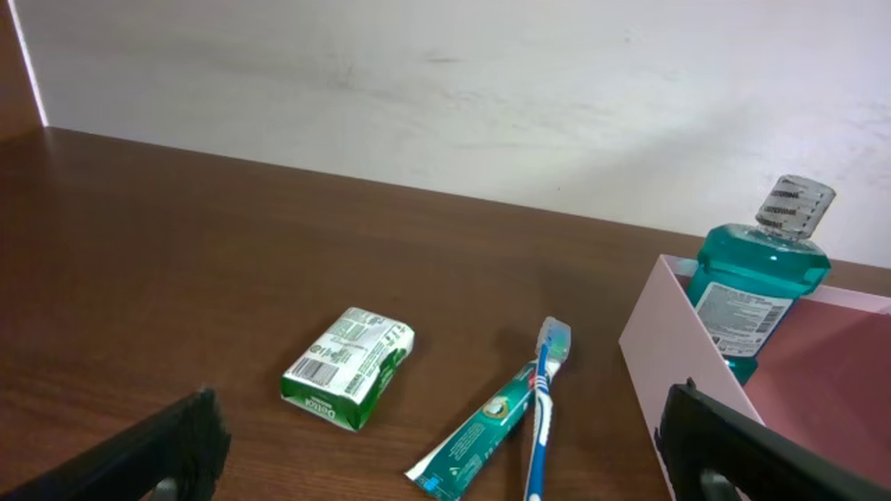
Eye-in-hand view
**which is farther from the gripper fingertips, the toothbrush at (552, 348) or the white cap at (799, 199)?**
the white cap

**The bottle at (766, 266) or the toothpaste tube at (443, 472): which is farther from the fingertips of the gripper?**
the bottle

